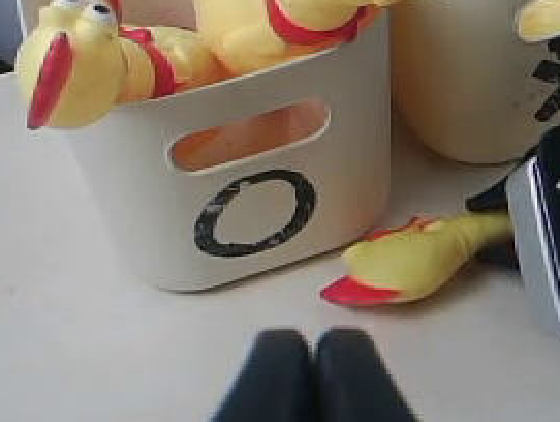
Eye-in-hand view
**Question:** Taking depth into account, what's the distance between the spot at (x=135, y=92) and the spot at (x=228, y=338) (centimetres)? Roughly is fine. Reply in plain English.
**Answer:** The Euclidean distance from the spot at (x=135, y=92) to the spot at (x=228, y=338) measures 14 centimetres.

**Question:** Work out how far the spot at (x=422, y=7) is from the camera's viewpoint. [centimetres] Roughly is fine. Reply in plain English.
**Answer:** The spot at (x=422, y=7) lies at roughly 52 centimetres from the camera.

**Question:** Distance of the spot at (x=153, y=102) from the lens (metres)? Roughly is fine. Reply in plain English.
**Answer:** The z-distance from the camera to the spot at (x=153, y=102) is 0.44 metres.

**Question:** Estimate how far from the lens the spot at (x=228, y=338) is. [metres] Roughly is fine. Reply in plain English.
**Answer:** The depth of the spot at (x=228, y=338) is 0.53 metres.

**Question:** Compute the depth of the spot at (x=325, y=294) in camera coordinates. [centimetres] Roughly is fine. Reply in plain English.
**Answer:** The estimated depth of the spot at (x=325, y=294) from the camera is 53 centimetres.

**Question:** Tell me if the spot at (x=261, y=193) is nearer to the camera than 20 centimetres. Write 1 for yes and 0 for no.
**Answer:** 0

